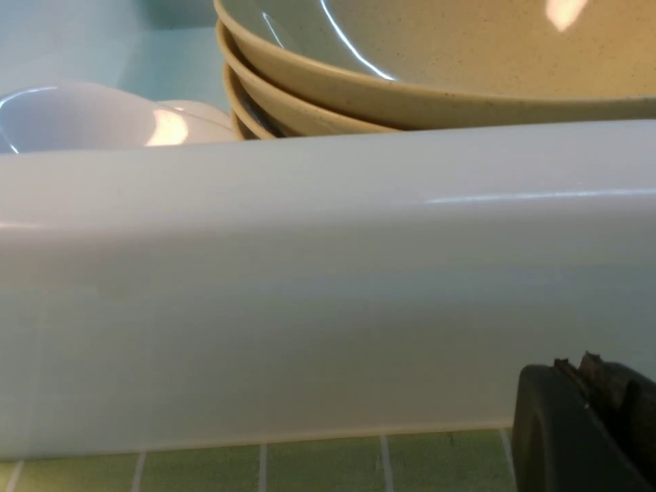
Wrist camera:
Prompt: What's nearer the camera in this picture, the spot at pixel column 449, row 316 or the spot at pixel column 131, row 223? Return JSON.
Response: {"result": "spot at pixel column 131, row 223"}

Prompt: Depth estimate for the spot at pixel column 182, row 262, please. Report lengths in inches. No need to be exact. Return JSON.
Response: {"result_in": 6}

Prompt: At what distance from the camera does the spot at pixel column 324, row 417 appear in inches? No need to be exact. Return JSON.
Response: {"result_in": 9}

Prompt: Quick one: depth of the spot at pixel column 95, row 216 in inches? No need to be exact. Return JSON.
Response: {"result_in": 6}

Prompt: Length of the straight line joining the spot at pixel column 131, row 223 and the spot at pixel column 324, row 417 in inches? No need to be exact. Return JSON.
Response: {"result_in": 4}

Prompt: What's the 3D distance the spot at pixel column 65, row 364 to the spot at pixel column 449, row 316 in inches? No need to be exact. Return JSON.
Response: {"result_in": 5}

Prompt: How much distance separates the camera from the spot at pixel column 65, row 364 in inches? No need to be exact. Return JSON.
Response: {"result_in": 7}

